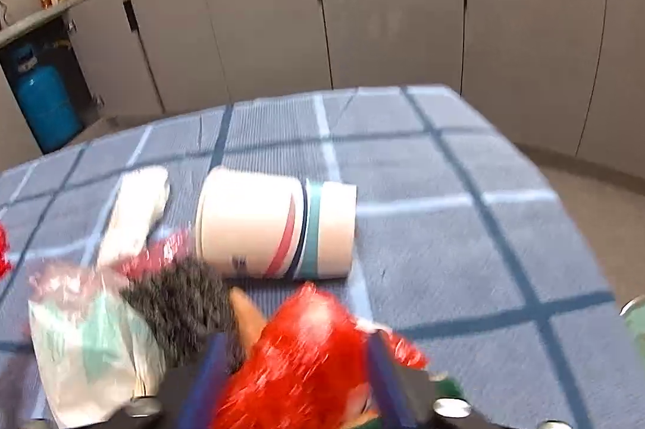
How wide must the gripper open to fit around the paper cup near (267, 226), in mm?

roughly 59 millimetres

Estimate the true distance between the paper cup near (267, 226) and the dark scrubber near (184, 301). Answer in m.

Just about 0.068 metres.

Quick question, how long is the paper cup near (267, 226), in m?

About 0.087 metres.

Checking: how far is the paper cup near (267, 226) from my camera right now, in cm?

19.7 centimetres, roughly.

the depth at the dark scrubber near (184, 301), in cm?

Maybe 14.7 centimetres.

